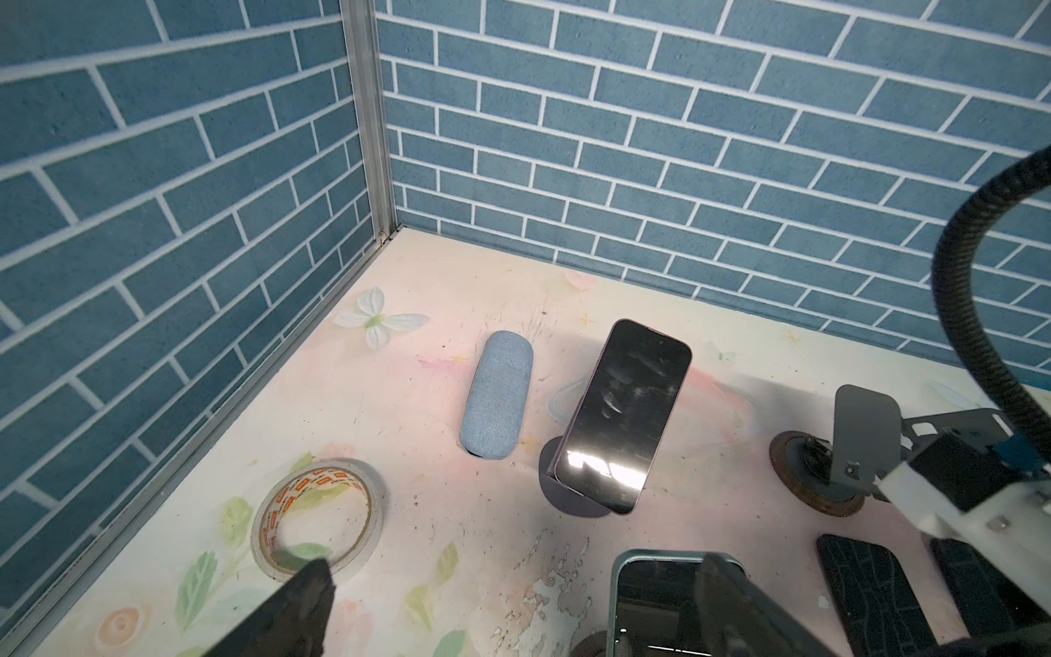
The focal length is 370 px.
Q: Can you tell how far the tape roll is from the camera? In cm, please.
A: approx. 33.1 centimetres
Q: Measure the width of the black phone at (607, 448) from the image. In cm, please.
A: approx. 7.0 centimetres
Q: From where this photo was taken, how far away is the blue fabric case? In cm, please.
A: approx. 35.9 centimetres
